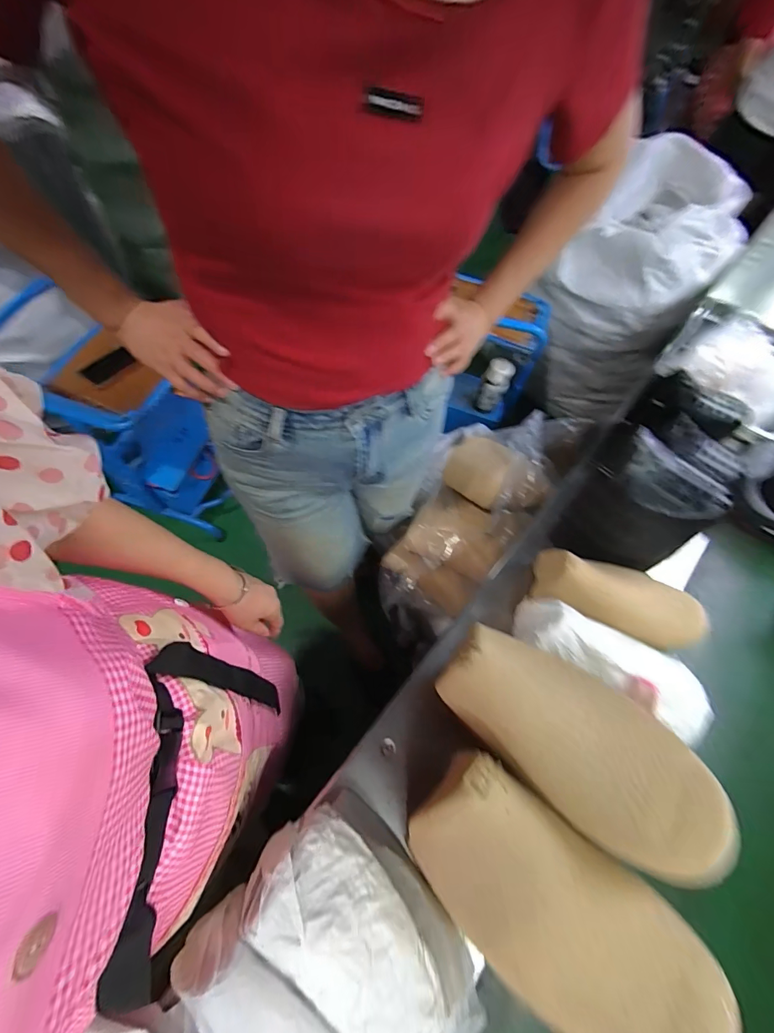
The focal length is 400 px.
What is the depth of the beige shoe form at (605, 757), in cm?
31.9
